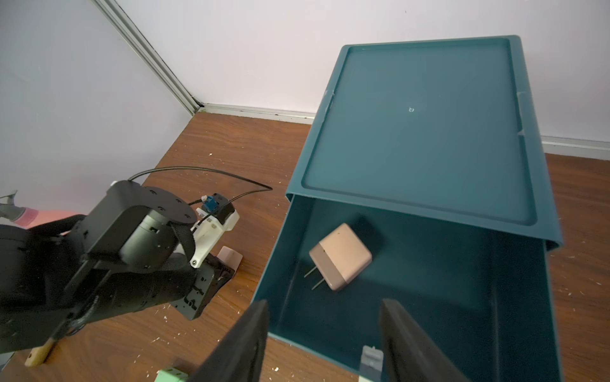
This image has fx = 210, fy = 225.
In the wrist-mounted camera's frame, is an up or a down shift needed to point at the dark teal plastic drawer chest seen at (429, 131)?
Options: down | up
up
How far does the camera sit from the dark teal plastic drawer chest seen at (429, 131)?
Options: 4.4 inches | 22.1 inches | 12.8 inches | 7.5 inches
7.5 inches
what's the side-to-side gap from the fingers to the dark teal plastic drawer chest seen at (429, 131)
Options: left: 4.0 inches | right: 4.0 inches
right: 4.0 inches
